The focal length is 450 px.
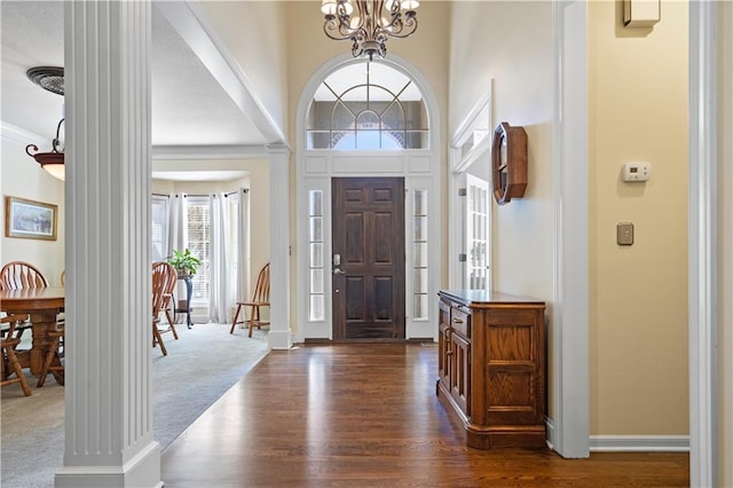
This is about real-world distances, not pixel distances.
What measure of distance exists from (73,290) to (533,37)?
9.00 feet

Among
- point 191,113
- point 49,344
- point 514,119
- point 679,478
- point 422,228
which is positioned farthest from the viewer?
point 422,228

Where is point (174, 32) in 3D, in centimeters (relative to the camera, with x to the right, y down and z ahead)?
(-135, -149, 317)

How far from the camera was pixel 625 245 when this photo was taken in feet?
7.88

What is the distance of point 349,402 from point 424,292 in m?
2.67

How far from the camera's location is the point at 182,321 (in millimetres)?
7598

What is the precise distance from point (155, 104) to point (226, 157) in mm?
1676

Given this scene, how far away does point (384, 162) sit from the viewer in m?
5.66

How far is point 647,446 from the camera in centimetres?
240

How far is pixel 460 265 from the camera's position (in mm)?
5418

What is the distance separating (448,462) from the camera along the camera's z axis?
2289 millimetres

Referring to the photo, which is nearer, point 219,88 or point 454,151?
point 219,88

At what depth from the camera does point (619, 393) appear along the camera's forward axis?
2396 millimetres

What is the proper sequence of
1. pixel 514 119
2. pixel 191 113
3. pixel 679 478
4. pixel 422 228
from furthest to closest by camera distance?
pixel 422 228
pixel 191 113
pixel 514 119
pixel 679 478

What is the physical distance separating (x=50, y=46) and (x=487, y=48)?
3.36 m

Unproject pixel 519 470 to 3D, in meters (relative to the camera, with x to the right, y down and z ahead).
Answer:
(0.74, 1.10, 2.19)

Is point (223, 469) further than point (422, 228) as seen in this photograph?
No

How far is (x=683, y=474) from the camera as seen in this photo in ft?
7.03

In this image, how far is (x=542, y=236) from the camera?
2.58 meters

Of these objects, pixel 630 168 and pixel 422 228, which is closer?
pixel 630 168

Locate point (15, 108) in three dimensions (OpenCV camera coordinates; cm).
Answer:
(-375, -145, 481)

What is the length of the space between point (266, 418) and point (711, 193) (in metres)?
2.64

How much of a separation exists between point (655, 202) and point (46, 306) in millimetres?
4320
